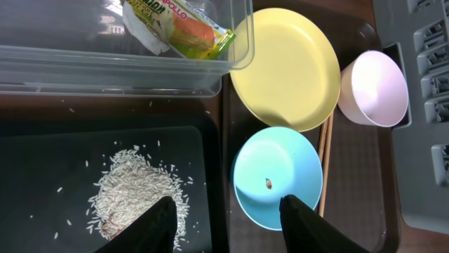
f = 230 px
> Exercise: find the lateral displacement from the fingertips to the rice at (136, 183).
For the rice at (136, 183): 3.9in to the left.
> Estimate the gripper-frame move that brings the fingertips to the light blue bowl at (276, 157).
The TCP reaches the light blue bowl at (276, 157) after a tool-frame translation of 2.8in to the right, 4.1in down and 7.6in forward.
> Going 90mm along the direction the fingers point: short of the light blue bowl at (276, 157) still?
yes
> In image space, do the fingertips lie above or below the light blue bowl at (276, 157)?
In the photo, the fingertips are below the light blue bowl at (276, 157).
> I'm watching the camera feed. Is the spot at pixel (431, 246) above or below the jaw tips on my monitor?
The spot at pixel (431, 246) appears below the jaw tips in the image.
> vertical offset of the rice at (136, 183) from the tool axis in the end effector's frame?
In the gripper's own frame, the vertical correction needed to align with the rice at (136, 183) is 3.7in down.
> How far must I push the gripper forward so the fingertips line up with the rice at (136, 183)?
5.0in from the fingertips.
